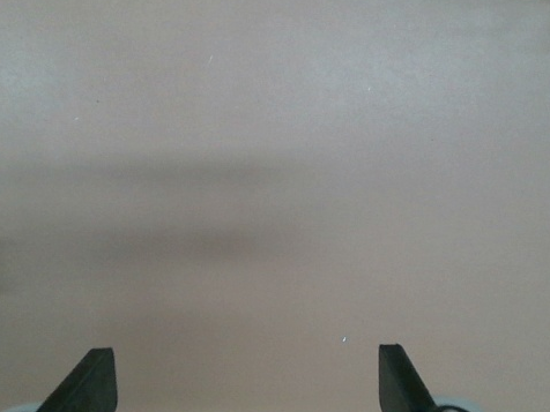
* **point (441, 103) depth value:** 21.0 inches.
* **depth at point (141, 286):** 23.9 inches.
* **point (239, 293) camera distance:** 23.7 inches.
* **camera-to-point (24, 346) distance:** 25.2 inches.
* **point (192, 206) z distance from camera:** 22.8 inches.
